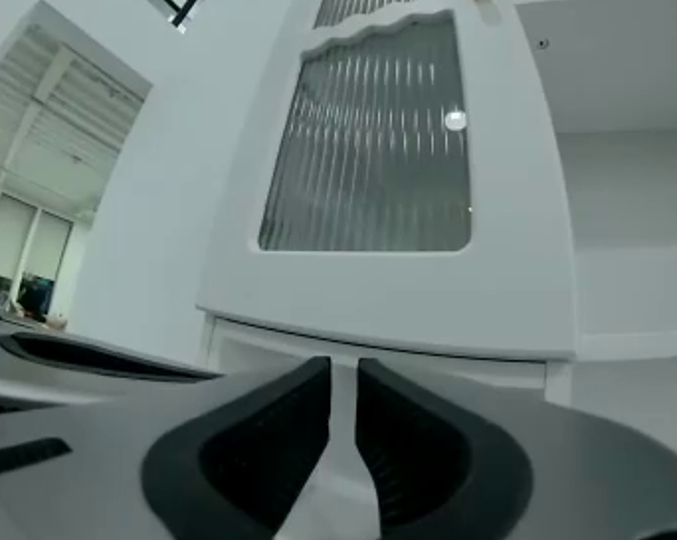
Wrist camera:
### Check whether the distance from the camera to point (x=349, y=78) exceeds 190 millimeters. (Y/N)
Y.

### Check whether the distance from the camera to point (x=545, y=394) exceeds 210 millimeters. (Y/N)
N.

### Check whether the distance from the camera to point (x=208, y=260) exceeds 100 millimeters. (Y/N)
Y.

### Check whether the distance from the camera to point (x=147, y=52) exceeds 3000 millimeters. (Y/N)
N.

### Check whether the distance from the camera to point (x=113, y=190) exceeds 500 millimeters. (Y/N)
Y.

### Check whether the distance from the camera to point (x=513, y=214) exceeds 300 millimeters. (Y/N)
N.

